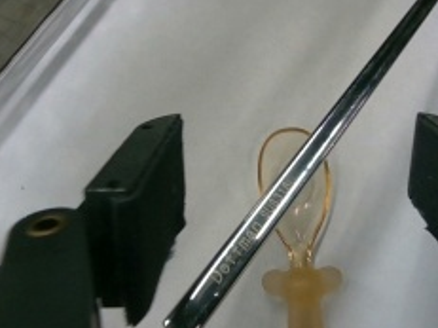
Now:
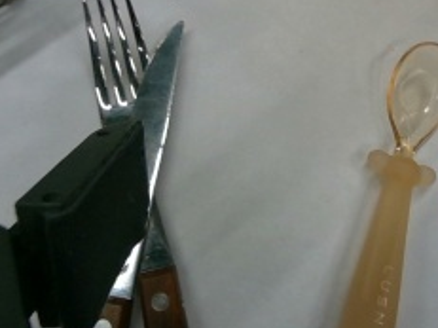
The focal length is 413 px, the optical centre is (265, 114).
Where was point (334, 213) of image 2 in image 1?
out of view
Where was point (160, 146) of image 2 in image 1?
out of view
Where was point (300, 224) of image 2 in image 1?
out of view
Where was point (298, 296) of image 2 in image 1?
out of view
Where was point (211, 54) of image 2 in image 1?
hidden
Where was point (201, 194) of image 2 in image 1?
out of view
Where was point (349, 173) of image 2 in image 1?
[254, 305]
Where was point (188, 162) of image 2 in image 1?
out of view
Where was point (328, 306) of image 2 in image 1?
out of view
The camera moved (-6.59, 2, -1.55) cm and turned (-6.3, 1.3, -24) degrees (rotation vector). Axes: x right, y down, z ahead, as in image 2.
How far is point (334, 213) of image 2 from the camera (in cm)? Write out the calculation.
Match in image 1: out of view, so can't triangulate
Estimated depth ≈ 16.2 cm
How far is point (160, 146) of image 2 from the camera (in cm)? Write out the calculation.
Match in image 1: out of view, so can't triangulate
Estimated depth ≈ 16.0 cm
